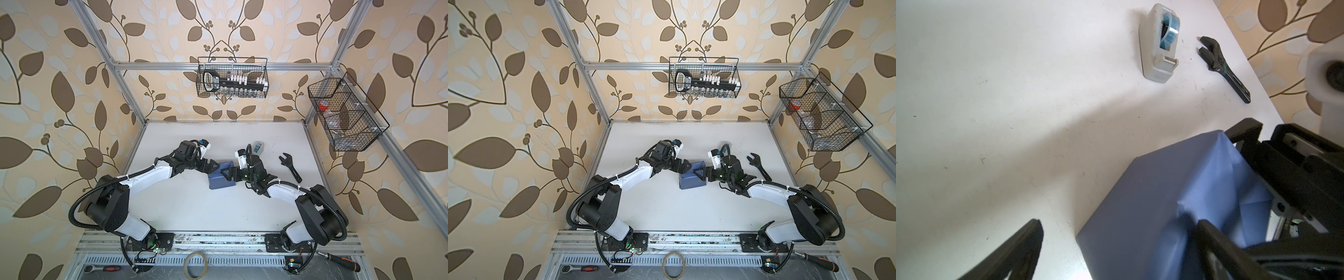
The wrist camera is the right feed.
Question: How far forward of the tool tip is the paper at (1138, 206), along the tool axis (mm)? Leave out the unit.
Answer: 31

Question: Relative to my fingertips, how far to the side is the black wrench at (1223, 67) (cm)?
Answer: right by 26.1

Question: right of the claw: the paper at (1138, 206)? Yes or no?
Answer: Yes

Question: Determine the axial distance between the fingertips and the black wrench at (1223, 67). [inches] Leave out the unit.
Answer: 13.8

